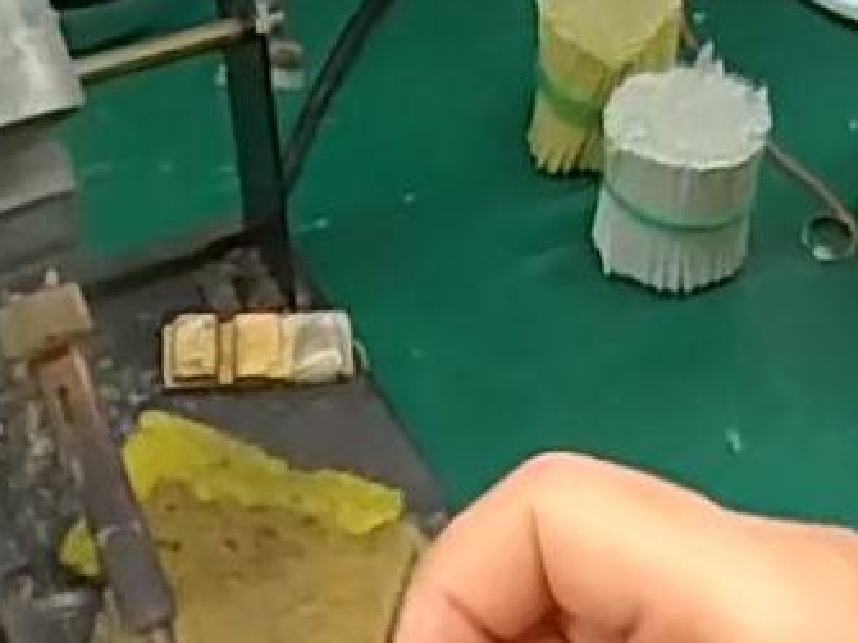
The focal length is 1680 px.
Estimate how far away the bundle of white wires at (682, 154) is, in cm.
40.1
